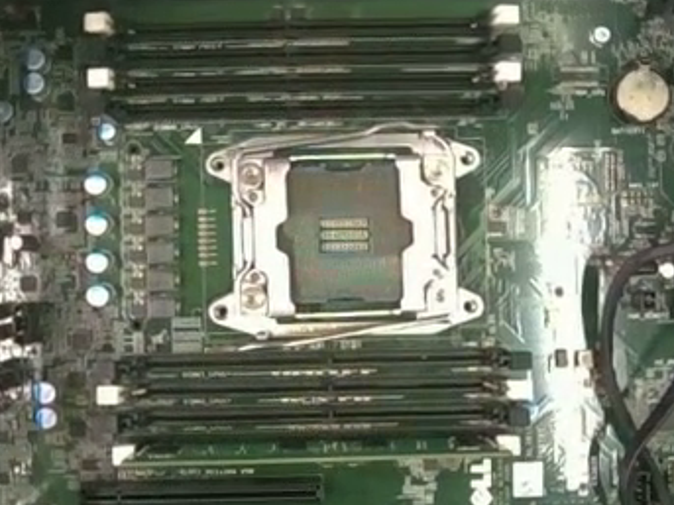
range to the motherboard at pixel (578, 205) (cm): 30.0
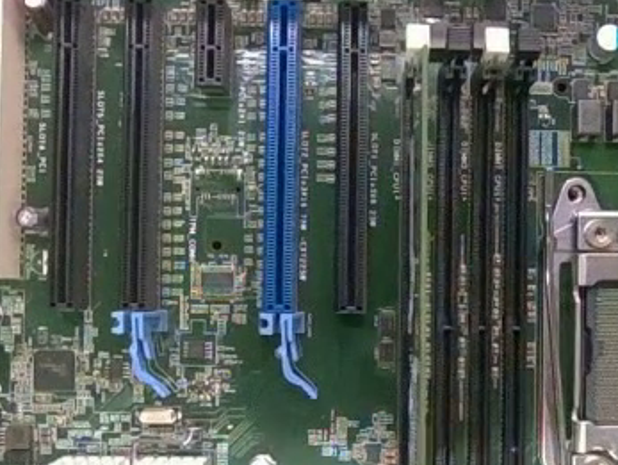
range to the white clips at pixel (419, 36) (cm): 19.7
